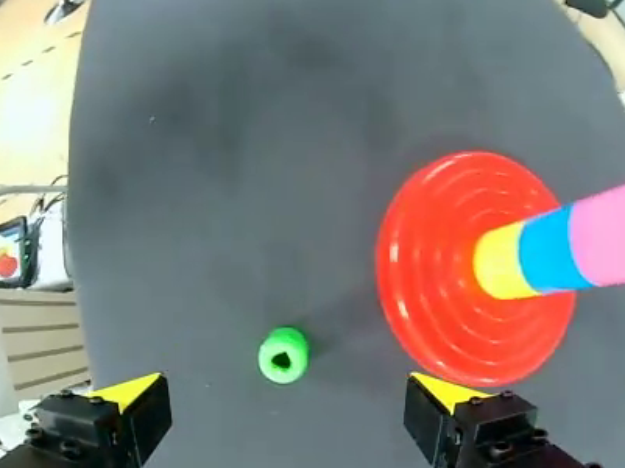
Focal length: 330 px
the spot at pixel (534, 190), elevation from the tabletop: 2.1 centimetres
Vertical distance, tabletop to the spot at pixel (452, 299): 2.3 centimetres
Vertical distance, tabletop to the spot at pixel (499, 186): 2.1 centimetres
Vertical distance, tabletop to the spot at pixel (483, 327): 2.3 centimetres
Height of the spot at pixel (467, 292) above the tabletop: 2.3 centimetres
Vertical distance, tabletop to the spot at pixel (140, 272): 0.0 centimetres
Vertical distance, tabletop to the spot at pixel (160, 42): 0.0 centimetres
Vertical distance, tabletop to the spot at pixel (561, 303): 2.3 centimetres
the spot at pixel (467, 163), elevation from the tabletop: 2.0 centimetres
